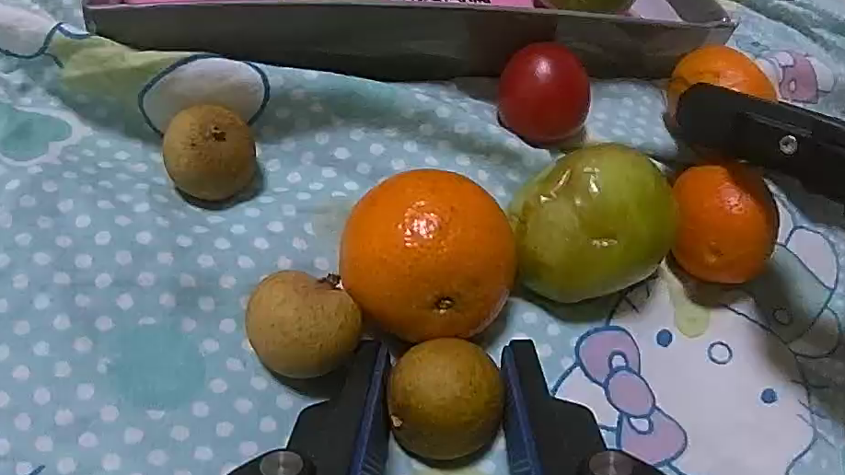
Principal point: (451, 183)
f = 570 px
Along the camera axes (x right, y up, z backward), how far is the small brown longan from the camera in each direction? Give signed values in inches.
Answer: [0.0, -1.4, -4.1]
